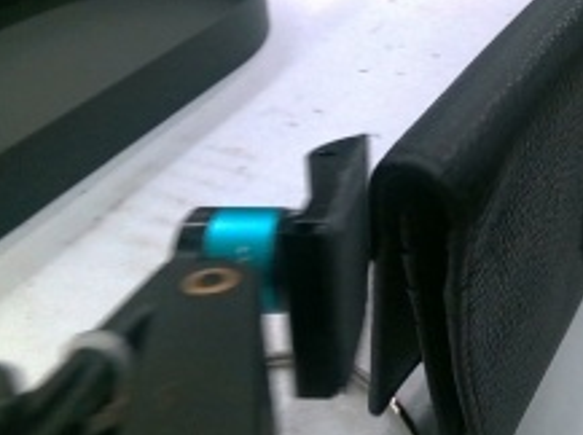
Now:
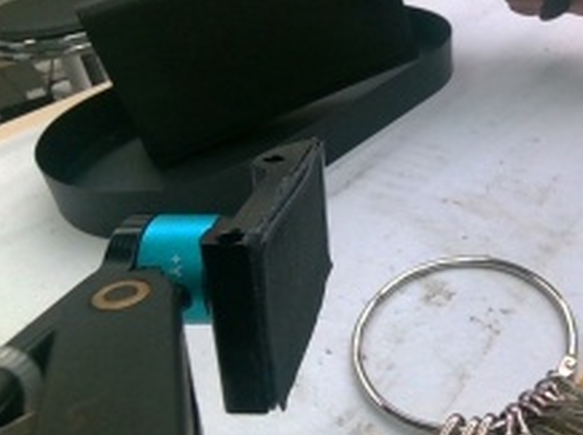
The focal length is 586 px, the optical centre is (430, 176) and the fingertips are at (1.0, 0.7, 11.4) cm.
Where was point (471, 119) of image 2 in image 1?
[289, 105]
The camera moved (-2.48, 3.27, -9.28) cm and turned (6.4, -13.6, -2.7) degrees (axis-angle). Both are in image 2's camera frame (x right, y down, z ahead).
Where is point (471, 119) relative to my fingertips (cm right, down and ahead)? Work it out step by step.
Match in image 1: (289, 105)
Lens distortion: small
With the camera's turn undone = (289, 105) rotated by (-6.4, 13.6, 2.7) degrees = (433, 169)
Parallax in y = 169 - 119 = 50 px
Pixels from centre = 169 - 176 = -7 px
Depth = (focal length · move down - pixels from centre · move ahead) / parallax = (586 · 3.27 - (-7) · (-9.28)) / 50 = (1916.22 - 64.96) / 50 = 1851.26 / 50 = 37.0 cm
Right of the camera = (x - centre x) · depth / focal length = (471 - 430) · 37.0 / 586 = 2.6 cm
Down from the camera = (y - centre y) · depth / focal length = (119 - 176) · 37.0 / 586 = -3.6 cm
Offset = (right, down, depth) - fingertips = (2.6, -3.6, 37.0) - (1.0, 0.7, 11.4) = (1.6, -4.3, 25.6) cm
Would the fingertips close on that exact spot? no
